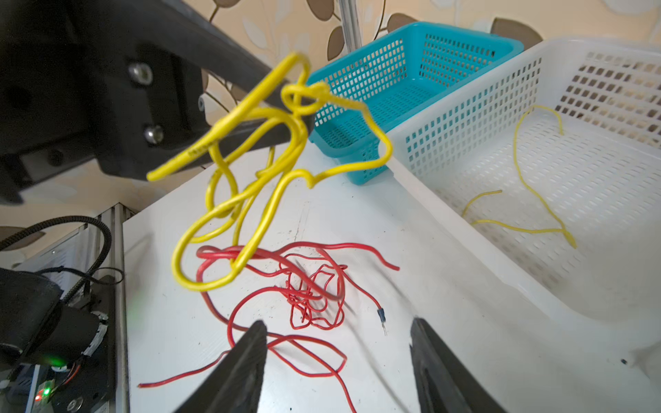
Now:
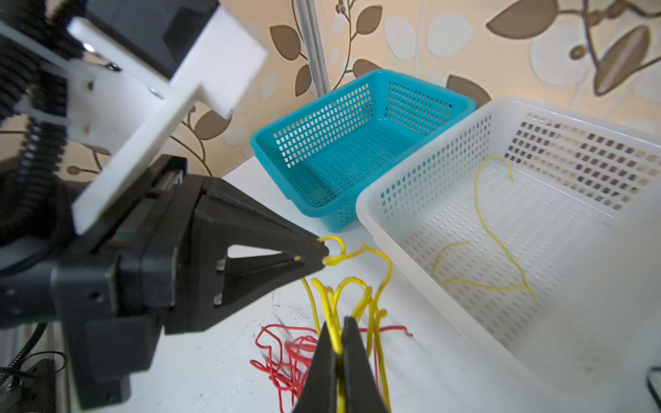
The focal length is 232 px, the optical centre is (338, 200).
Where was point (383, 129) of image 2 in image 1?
[417, 89]
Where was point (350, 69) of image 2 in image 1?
[384, 27]
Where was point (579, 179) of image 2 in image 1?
[651, 128]
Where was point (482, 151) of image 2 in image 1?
[528, 103]
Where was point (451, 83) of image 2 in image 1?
[496, 28]
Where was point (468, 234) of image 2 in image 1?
[502, 188]
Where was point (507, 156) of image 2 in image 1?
[559, 108]
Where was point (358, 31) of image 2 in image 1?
out of view
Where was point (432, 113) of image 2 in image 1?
[471, 66]
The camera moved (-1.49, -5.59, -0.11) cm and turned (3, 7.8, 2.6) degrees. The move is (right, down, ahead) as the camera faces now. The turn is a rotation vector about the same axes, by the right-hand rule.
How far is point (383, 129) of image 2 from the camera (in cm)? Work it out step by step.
Same point in image 1: (417, 89)
Lens distortion: small, but non-square pixels can throw off triangulation
Depth by eye ≈ 55.9 cm
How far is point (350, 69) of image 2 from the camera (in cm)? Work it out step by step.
Same point in image 1: (384, 27)
Lens distortion: small, but non-square pixels can throw off triangulation
Depth by eye ≈ 61.4 cm
